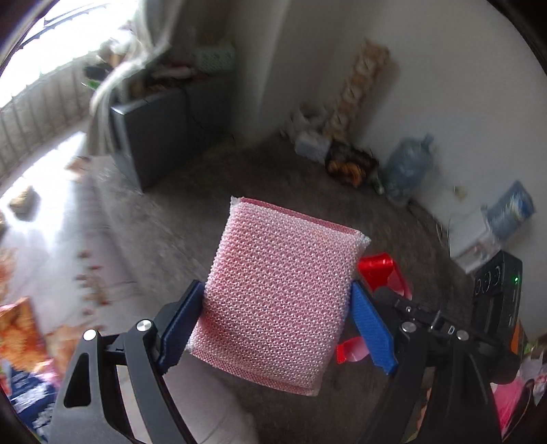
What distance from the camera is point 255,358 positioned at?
3.69 inches

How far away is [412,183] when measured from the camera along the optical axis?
3.445 feet

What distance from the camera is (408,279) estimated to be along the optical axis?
89.7 cm

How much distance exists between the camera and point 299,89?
1.097 metres

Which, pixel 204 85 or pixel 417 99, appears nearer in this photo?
pixel 204 85

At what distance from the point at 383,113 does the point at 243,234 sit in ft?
4.632

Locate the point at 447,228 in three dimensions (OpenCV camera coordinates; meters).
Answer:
(1.370, -0.012, 1.239)

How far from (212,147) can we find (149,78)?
1.769ft

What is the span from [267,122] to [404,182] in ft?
2.960

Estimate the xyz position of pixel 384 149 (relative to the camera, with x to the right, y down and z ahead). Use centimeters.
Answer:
(75.5, -55.1, 121.4)

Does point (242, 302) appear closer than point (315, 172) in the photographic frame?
Yes

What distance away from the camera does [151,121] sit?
0.613 meters

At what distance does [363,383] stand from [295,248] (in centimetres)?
81.4

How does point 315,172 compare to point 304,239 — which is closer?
point 304,239

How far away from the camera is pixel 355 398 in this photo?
1.788 feet

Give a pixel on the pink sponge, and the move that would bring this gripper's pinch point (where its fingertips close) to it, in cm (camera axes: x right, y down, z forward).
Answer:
[277, 294], offset (0.2, -0.3, -2.9)

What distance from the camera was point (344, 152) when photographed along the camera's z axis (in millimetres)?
1032

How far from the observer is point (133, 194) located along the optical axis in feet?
2.591

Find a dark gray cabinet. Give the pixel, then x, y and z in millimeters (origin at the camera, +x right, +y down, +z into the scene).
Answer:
(154,133), at (-466, -377, 665)

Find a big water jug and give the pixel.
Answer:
(407, 167)
